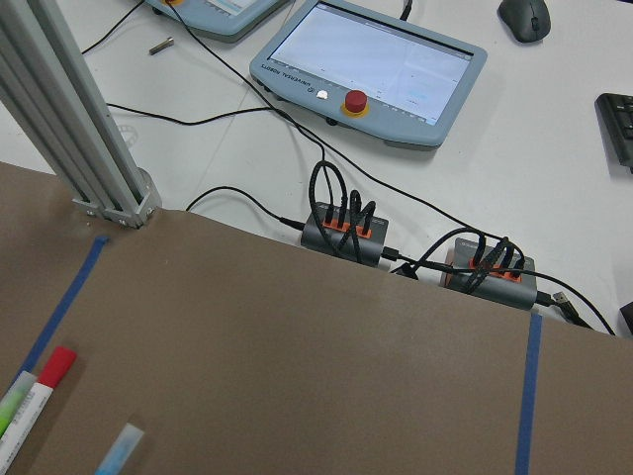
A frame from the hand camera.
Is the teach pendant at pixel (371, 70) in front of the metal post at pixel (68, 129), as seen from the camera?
no
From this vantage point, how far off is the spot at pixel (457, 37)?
75 cm.
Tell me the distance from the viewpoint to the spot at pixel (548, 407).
The depth is 37 cm.
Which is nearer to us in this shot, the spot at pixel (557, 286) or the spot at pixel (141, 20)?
Going with the spot at pixel (557, 286).
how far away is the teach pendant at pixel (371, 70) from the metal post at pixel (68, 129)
Around 45 cm.
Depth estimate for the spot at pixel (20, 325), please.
The camera is 39 cm from the spot at pixel (20, 325).
